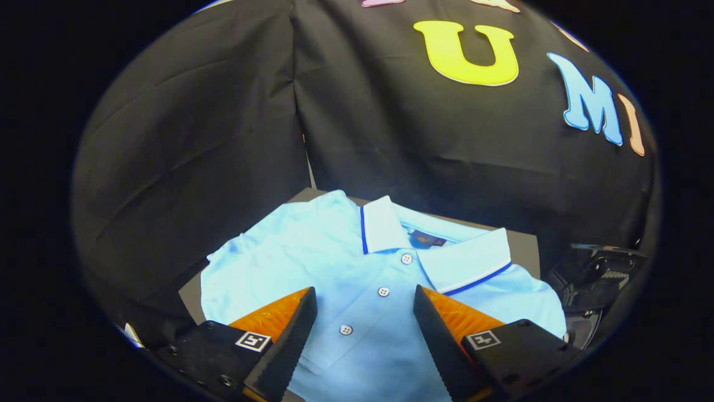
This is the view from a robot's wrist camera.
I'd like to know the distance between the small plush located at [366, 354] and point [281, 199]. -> Not in frame.
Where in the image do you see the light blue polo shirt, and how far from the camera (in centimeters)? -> [313, 259], 18.5 centimetres
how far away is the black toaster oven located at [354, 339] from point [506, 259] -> Not in the image.
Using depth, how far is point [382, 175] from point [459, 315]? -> 66.5 centimetres.
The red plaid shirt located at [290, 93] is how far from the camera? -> Not in the image.
